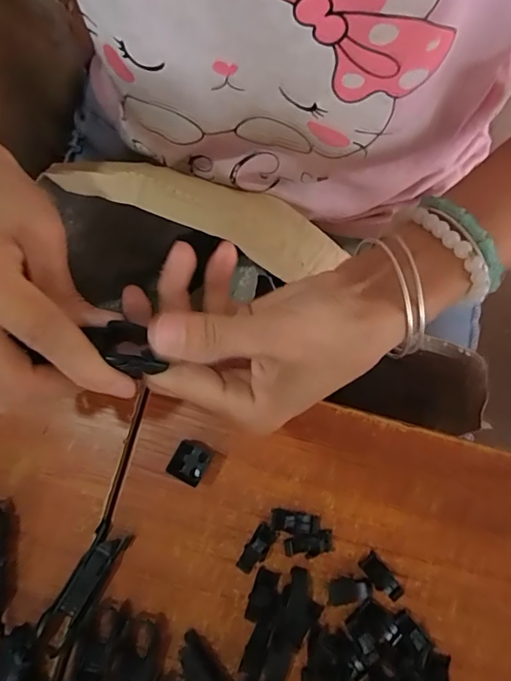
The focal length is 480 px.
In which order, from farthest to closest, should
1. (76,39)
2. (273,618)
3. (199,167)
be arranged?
(76,39)
(199,167)
(273,618)

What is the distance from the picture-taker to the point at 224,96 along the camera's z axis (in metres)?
0.249

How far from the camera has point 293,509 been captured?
0.896 ft

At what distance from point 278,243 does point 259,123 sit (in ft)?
0.226

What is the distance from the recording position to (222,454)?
0.277 metres

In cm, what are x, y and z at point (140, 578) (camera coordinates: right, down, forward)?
(-6.5, 13.4, 26.8)

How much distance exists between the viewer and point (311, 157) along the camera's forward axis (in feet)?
0.919

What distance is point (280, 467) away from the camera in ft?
0.907

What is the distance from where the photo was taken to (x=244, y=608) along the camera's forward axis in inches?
10.37

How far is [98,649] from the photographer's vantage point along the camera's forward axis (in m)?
0.257

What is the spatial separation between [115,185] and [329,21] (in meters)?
0.173

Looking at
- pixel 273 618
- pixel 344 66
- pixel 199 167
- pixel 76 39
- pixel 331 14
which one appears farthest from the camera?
pixel 76 39

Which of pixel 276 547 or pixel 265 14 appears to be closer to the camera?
pixel 265 14

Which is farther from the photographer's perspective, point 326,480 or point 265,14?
point 326,480

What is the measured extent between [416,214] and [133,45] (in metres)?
0.153

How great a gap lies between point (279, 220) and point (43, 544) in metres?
0.238

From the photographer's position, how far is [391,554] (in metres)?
0.268

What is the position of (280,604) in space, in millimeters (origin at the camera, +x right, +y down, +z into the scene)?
(14, 142, 256)

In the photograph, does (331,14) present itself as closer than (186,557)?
Yes

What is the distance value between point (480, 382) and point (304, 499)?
143mm

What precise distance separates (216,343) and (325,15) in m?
0.125

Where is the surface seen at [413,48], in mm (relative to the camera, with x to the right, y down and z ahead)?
(58, -108, 177)

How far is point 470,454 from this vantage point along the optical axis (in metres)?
0.275
